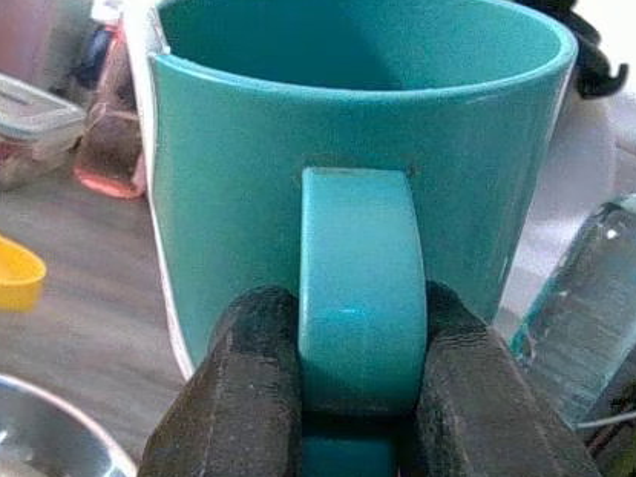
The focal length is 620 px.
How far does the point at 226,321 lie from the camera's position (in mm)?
80

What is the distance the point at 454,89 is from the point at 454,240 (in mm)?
28

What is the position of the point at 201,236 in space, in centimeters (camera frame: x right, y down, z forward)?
(-2.1, 0.0, 11.0)

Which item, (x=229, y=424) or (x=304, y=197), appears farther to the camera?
(x=304, y=197)

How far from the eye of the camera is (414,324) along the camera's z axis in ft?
0.234

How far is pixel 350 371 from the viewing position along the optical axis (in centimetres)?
7.1

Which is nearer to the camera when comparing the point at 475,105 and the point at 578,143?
the point at 475,105

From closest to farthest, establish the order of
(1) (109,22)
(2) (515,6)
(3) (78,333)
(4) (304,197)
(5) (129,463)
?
(4) (304,197)
(2) (515,6)
(5) (129,463)
(3) (78,333)
(1) (109,22)

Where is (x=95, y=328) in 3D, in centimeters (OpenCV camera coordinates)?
(-13.7, 5.5, 37.0)

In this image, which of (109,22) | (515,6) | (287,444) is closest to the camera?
(287,444)

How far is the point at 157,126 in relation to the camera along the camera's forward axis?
0.351ft

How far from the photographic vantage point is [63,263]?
430mm

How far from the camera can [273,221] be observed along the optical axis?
98 millimetres

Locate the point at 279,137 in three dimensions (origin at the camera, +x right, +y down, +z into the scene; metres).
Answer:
(-0.006, -0.014, 0.090)

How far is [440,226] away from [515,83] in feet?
0.079

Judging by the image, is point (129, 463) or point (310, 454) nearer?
point (310, 454)

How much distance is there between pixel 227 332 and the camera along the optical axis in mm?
76

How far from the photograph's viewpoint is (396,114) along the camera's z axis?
8.7 centimetres

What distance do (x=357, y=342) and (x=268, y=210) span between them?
1.33 inches

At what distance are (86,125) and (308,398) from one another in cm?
57.8

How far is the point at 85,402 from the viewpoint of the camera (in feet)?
0.990

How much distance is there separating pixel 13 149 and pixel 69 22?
26.9 centimetres
